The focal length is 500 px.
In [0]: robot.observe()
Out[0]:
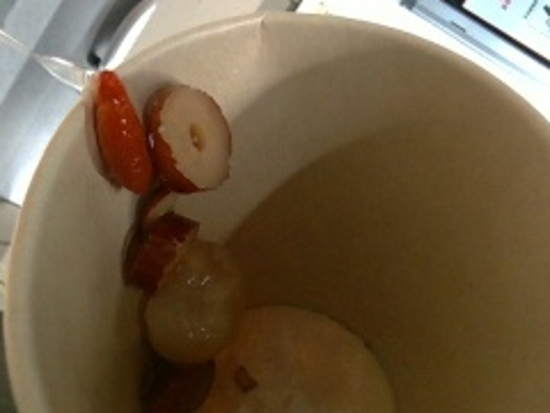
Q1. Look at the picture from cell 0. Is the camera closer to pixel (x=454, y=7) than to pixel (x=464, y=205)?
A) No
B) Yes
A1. A

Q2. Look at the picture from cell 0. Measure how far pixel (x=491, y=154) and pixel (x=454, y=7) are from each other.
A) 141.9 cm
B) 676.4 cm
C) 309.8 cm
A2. A

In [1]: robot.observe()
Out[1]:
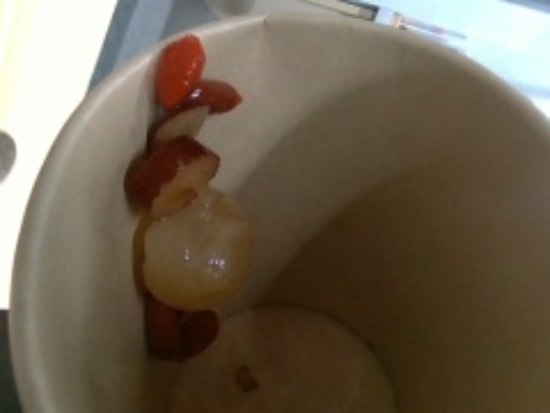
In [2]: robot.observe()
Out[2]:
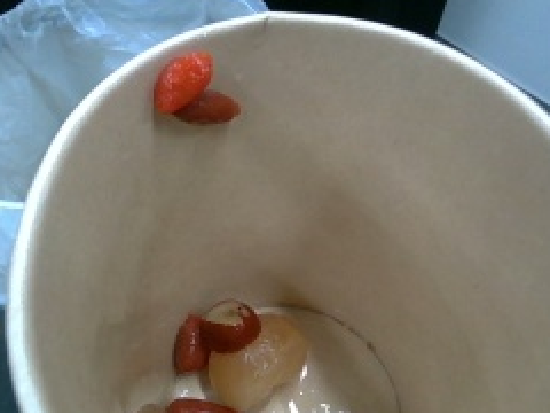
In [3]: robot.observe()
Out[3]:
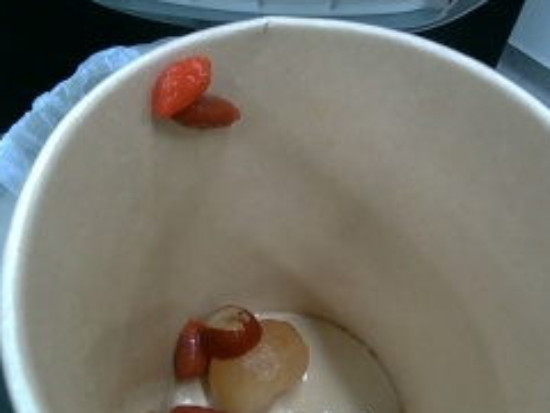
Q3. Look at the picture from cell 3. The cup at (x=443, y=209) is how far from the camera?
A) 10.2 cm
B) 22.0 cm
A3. A

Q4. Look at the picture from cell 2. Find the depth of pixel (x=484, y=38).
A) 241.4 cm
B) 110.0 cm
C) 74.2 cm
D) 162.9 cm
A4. D

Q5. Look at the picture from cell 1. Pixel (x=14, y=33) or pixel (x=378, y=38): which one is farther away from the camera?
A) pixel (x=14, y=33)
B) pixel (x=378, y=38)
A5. A

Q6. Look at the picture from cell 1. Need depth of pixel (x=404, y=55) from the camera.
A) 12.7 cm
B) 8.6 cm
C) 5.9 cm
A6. B

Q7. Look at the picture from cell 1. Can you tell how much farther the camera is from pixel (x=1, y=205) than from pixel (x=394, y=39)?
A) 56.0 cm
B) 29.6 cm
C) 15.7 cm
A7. B

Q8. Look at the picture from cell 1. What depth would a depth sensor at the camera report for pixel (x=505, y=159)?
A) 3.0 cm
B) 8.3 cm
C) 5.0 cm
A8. B

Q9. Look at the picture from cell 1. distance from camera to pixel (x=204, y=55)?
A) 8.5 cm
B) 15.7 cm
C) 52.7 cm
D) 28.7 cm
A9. A

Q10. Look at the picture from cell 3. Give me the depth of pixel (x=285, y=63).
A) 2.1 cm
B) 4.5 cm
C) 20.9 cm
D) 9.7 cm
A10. D

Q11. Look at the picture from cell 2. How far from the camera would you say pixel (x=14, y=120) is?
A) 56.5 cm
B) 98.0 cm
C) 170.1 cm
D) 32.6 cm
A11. D

